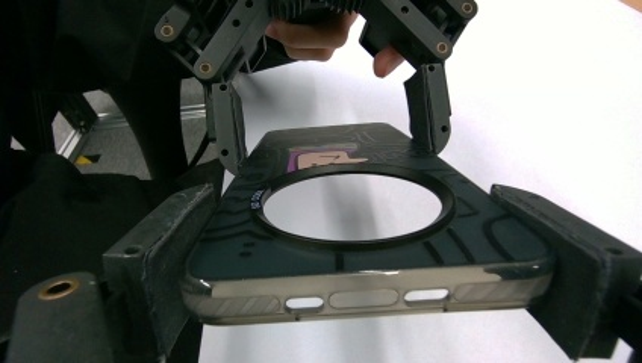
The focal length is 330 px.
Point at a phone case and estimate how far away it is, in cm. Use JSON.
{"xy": [265, 276], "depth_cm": 6.5}
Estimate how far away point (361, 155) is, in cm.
14.7
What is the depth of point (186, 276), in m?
0.067
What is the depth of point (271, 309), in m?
0.067
